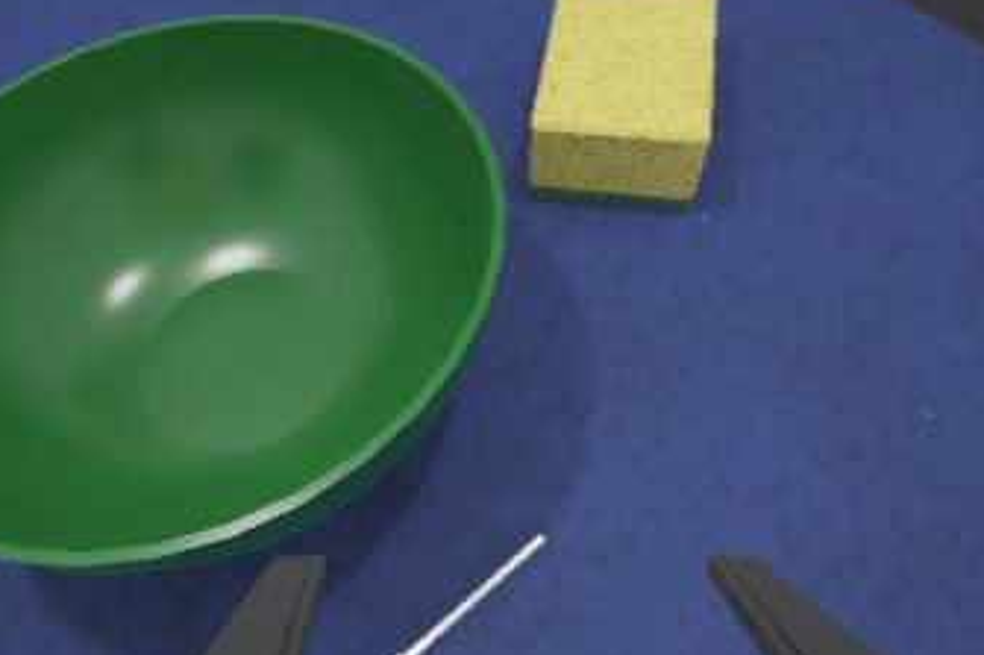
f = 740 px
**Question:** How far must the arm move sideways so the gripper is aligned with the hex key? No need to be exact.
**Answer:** From here, 10 mm to the left.

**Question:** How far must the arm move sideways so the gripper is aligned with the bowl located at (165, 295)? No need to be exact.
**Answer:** From here, 115 mm to the left.

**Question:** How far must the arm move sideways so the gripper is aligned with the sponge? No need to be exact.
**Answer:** From here, 56 mm to the right.

